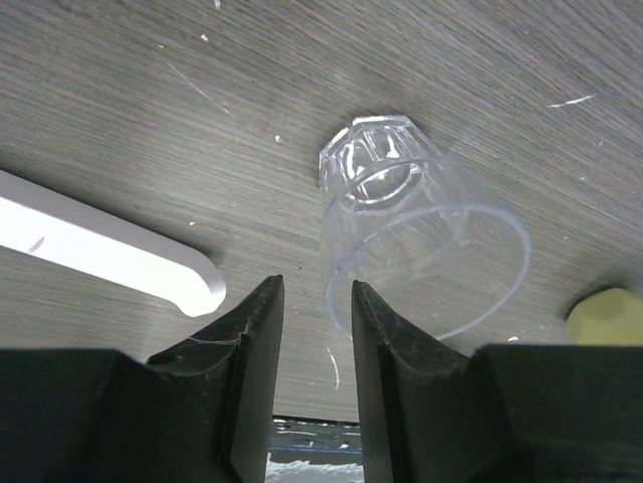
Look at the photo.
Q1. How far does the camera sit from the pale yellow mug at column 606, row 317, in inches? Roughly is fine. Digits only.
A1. 12

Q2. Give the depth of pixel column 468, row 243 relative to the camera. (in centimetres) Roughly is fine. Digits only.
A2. 27

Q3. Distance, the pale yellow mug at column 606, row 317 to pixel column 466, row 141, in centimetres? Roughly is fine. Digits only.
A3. 22

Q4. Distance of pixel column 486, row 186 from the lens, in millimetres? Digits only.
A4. 241

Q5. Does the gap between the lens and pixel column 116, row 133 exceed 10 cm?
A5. Yep

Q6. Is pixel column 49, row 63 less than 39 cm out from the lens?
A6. Yep

